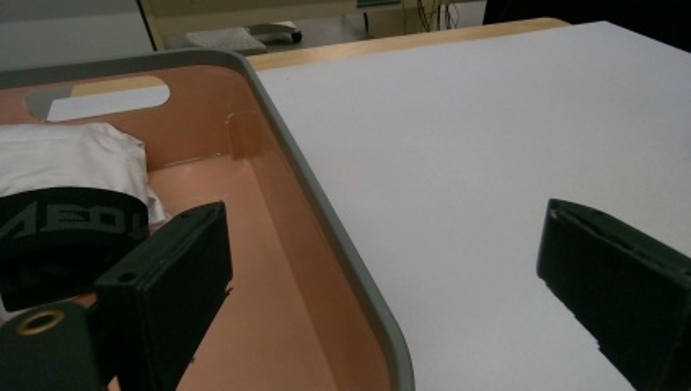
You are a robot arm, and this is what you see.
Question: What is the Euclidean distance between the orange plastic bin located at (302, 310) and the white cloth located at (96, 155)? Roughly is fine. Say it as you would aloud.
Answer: fourteen centimetres

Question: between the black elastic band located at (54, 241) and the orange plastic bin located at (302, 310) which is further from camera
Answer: the orange plastic bin

